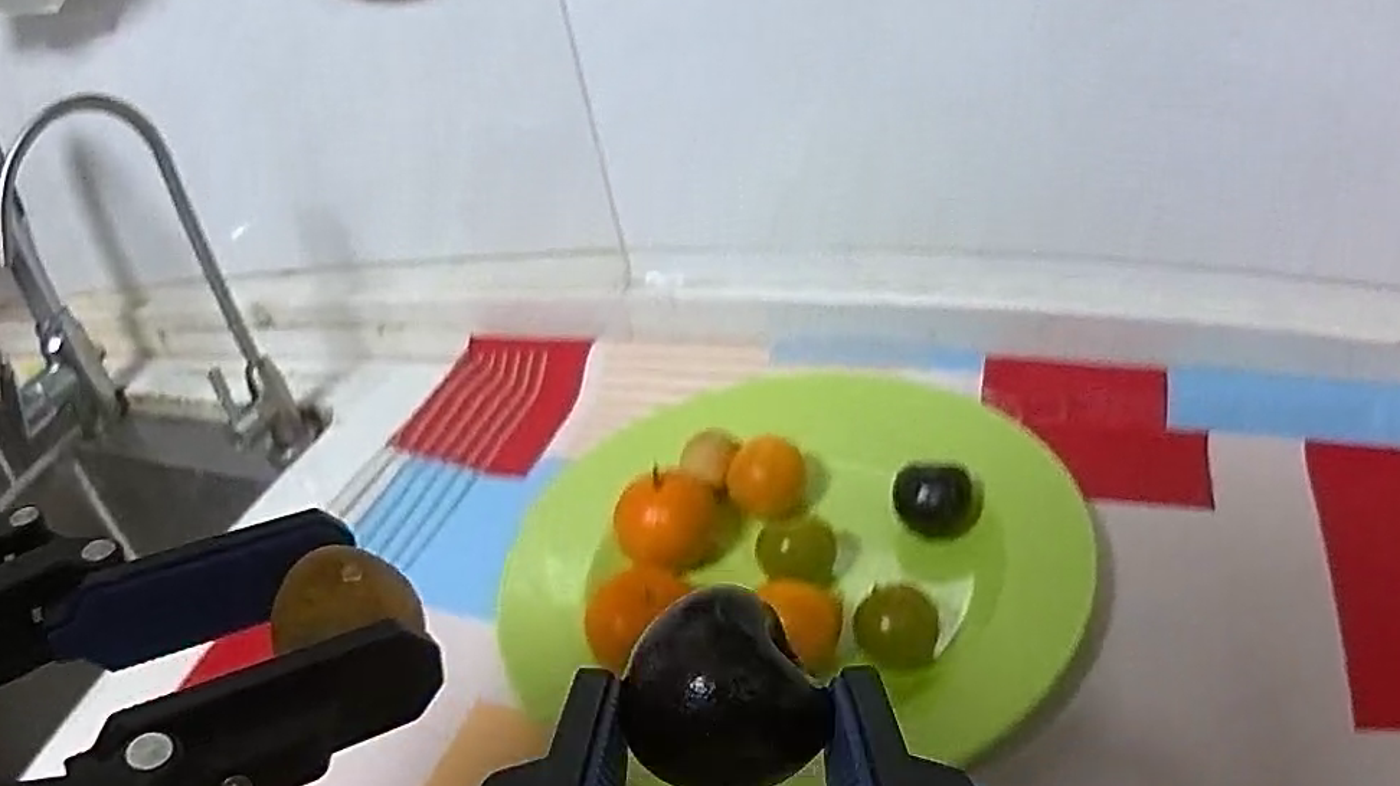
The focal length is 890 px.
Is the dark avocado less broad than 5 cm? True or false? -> true
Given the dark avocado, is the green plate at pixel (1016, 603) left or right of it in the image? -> right
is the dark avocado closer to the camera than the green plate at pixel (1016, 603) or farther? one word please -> closer
